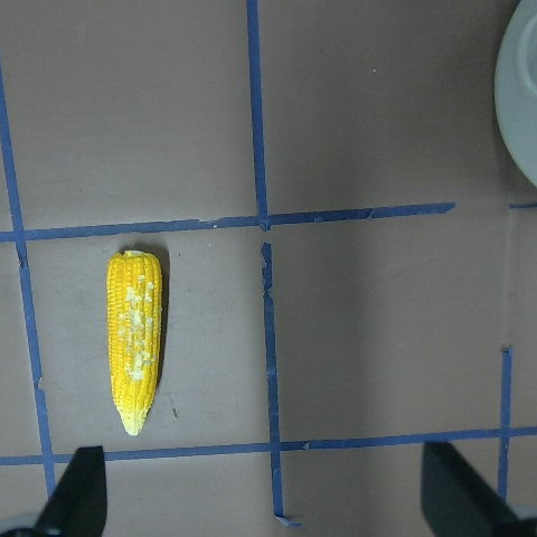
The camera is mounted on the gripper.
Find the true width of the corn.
47mm
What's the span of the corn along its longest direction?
183mm
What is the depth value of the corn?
469mm
